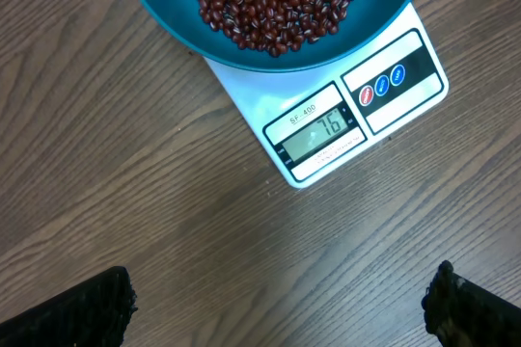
Query: Horizontal and vertical move so the jaws point at the blue bowl at x=373, y=13? Round it.
Result: 5 centimeters right and 8 centimeters up to line up with the blue bowl at x=373, y=13.
Query: How far forward until the jaws are level with the scale at x=321, y=111? Round it.
Result: Around 17 centimeters forward.
Query: Is the scale at x=321, y=111 to the gripper's left or to its right?
Result: From what I can see, right.
